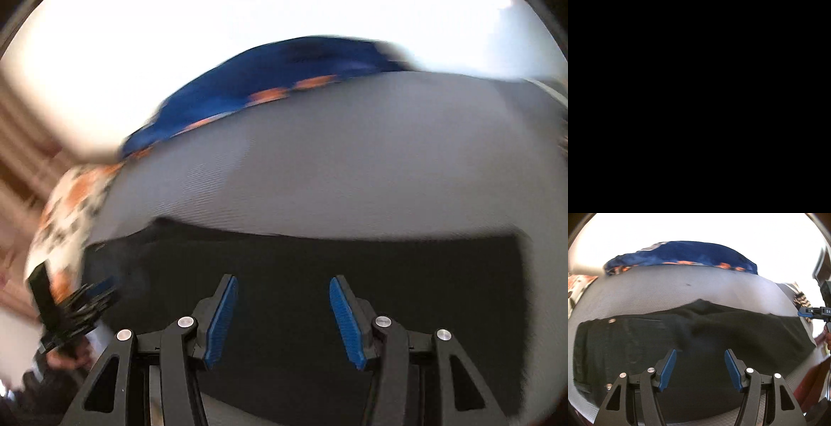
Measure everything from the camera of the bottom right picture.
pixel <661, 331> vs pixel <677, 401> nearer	pixel <677, 401>
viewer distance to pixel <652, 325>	7.4 inches
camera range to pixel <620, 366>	5.0 inches
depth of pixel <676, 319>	8.0 inches
